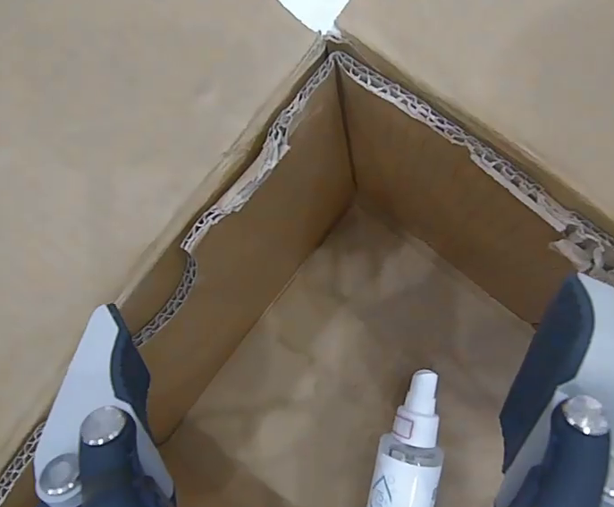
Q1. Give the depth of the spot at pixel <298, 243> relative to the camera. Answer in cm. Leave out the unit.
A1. 25.6

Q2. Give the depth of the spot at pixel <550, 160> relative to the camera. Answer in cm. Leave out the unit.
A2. 12.4

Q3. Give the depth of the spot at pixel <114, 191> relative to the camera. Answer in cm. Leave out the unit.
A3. 14.0

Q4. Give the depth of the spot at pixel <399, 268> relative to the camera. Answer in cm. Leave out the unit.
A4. 28.2

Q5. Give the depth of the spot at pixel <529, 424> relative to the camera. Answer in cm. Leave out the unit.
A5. 8.4

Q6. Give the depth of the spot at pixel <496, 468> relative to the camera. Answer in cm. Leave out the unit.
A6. 25.6

